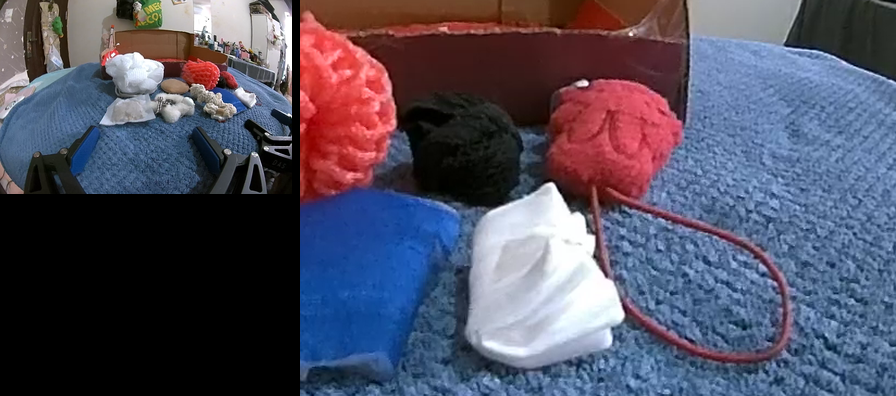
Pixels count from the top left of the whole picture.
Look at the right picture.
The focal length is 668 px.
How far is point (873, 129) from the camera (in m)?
0.312
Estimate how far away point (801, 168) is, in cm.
24.8
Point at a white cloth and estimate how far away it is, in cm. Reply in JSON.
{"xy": [538, 293], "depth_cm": 13.6}
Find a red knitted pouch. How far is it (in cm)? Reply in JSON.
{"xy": [616, 135], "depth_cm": 20.6}
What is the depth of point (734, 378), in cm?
13.5
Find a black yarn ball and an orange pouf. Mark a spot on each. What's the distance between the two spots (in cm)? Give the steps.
Black yarn ball: at (461, 143), depth ≈ 20.2 cm
Orange pouf: at (303, 118), depth ≈ 17.4 cm
Difference across the image ≈ 4.2 cm
Depth difference = 20.2 − 17.4 = 2.8 cm
Total distance = √(difference across the image² + depth difference²) = √(4.2² + 2.8²) = 5.0 cm
